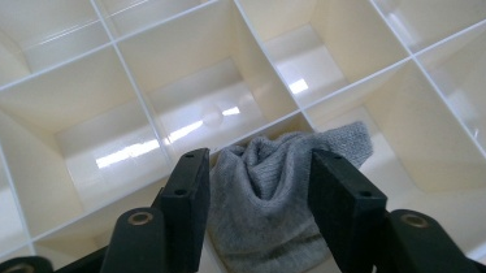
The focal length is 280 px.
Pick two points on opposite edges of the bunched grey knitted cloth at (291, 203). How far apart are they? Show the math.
Physical size ≈ 5.7 cm
Opposite edges: (282, 135), (302, 272)
Apparent size = √((302 - 282)² + (272 - 135)²) = 138 px
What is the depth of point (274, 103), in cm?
13.7
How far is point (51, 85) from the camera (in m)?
0.123
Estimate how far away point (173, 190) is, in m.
0.072
